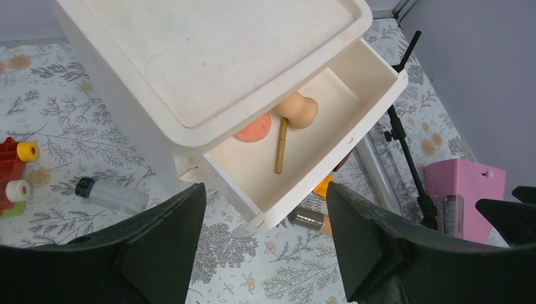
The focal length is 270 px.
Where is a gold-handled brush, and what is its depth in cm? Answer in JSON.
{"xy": [280, 147], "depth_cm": 31.2}
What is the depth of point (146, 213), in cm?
9.7
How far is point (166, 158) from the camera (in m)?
0.260
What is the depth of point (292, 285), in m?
0.424
